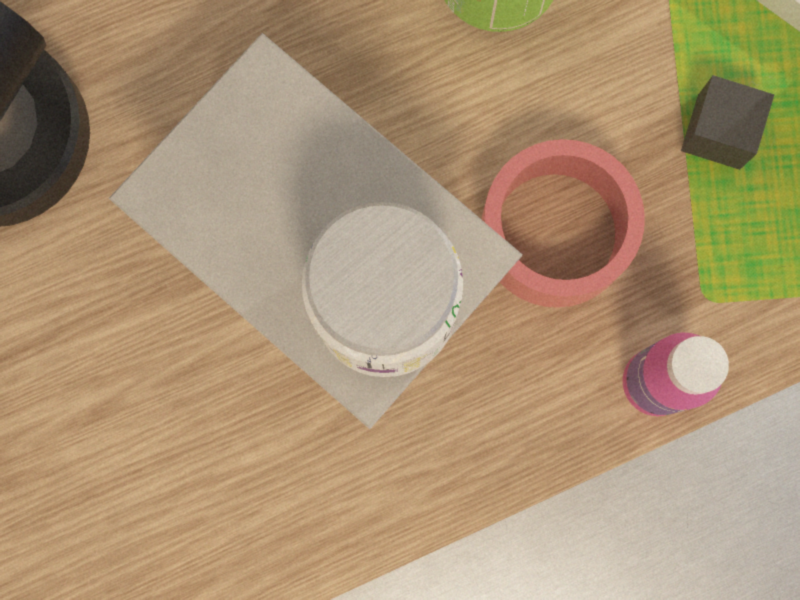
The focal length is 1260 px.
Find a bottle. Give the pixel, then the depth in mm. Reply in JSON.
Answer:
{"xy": [675, 374], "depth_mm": 667}

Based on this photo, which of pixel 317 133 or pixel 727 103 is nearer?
pixel 317 133

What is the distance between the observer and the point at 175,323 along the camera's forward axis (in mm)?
791

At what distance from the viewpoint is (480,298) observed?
641 mm

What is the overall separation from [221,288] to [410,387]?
183 millimetres

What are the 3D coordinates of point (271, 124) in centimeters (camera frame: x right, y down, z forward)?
(-6.7, -9.1, 65.4)

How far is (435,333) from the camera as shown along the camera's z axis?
55.4cm

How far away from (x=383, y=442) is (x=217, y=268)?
19.0 cm

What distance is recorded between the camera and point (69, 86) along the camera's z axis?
30.69 inches

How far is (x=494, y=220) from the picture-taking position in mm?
750

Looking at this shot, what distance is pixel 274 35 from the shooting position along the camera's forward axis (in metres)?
0.818

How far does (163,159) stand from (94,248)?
167mm

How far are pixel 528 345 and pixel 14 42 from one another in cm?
35.0

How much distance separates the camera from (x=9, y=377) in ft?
2.580

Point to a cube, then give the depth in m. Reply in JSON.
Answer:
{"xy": [727, 122], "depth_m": 0.766}

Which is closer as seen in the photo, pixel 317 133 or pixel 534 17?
pixel 317 133

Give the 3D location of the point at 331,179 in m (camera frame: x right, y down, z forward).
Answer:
(-0.035, -0.062, 0.650)

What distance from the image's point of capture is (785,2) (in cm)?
79.6
